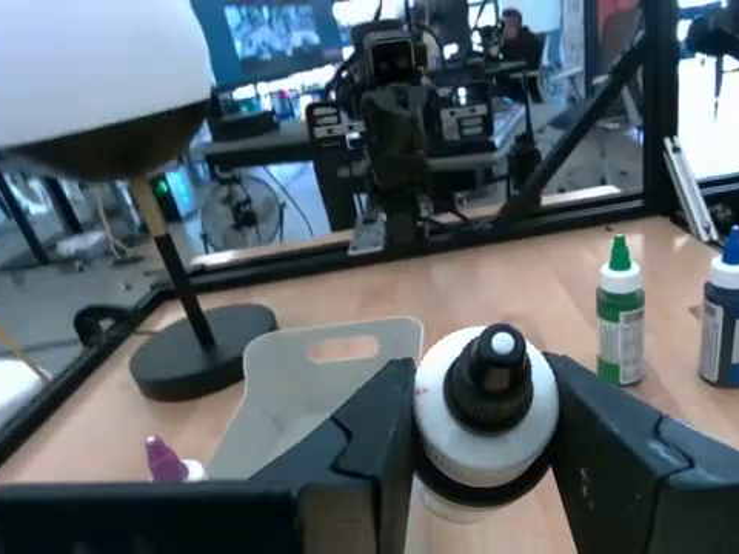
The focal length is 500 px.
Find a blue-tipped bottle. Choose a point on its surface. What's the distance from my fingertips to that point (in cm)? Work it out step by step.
Where the fingertips would meet: pixel (473, 369), depth ≈ 11.0 cm
Blue-tipped bottle: pixel (728, 290), depth ≈ 33.6 cm
Ahead = object depth - fingertip depth = 33.6 - 11.0 = 22.6 cm
Right of the fingertips ≈ 19.5 cm
Down from the fingertips ≈ -1.4 cm
Total distance = sqrt(ahead^2 + right^2 + down^2) = sqrt(22.6^2 + 19.5^2 + (-1.4)^2) = 29.9 cm
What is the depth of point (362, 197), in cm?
106.8
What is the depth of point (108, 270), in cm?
356.8
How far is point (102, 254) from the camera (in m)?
3.895
